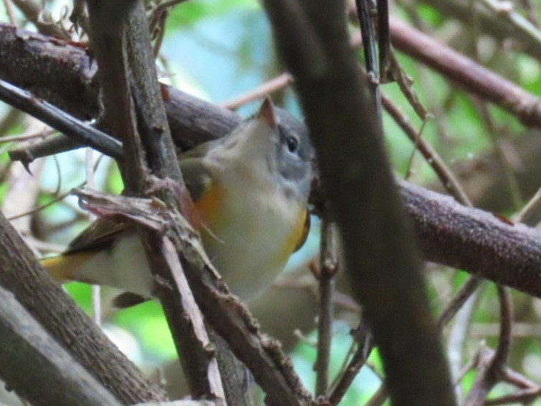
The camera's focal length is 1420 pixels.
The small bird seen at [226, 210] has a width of 2 in.
